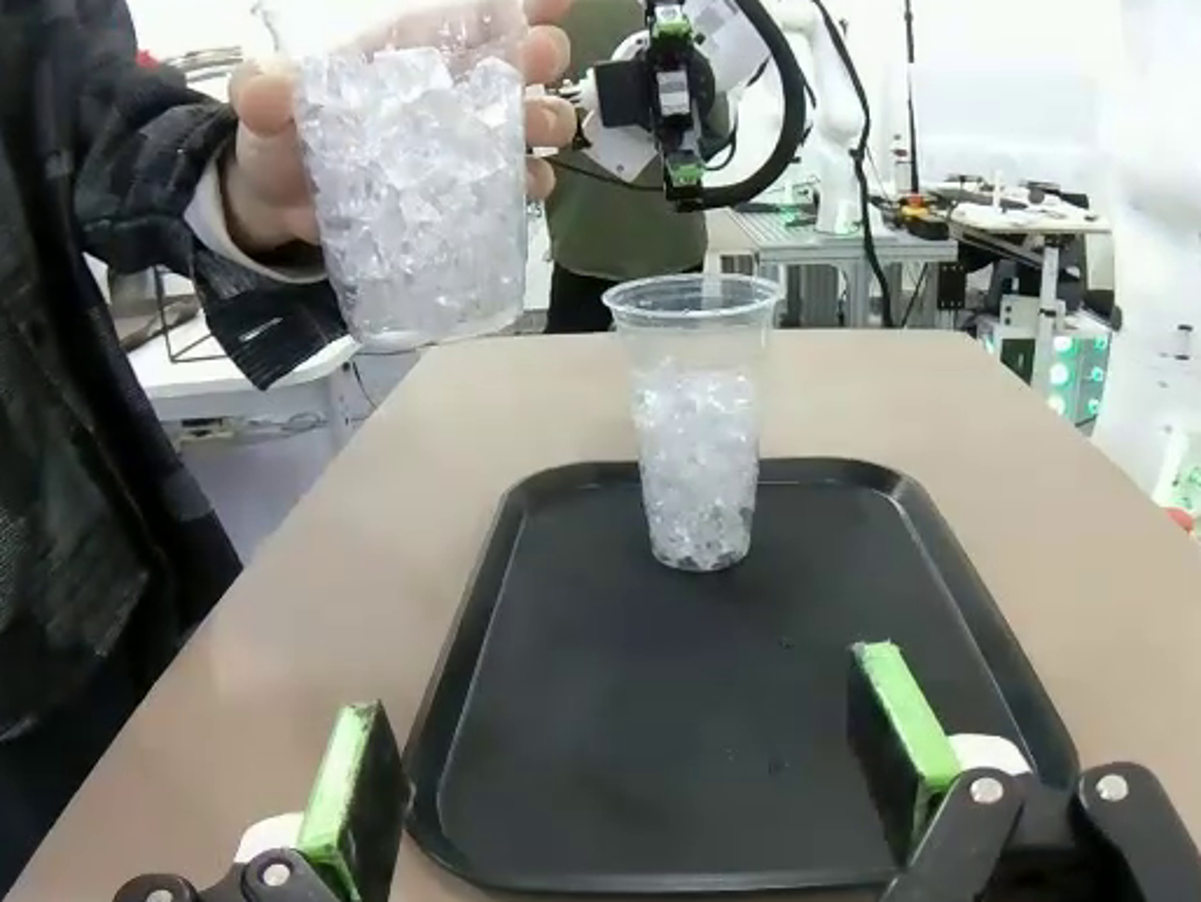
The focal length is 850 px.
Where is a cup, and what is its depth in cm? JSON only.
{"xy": [695, 330], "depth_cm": 39.1}
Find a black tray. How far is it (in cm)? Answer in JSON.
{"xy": [627, 732], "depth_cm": 34.1}
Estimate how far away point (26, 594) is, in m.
0.355
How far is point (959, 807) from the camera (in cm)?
8.7
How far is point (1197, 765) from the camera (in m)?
0.274
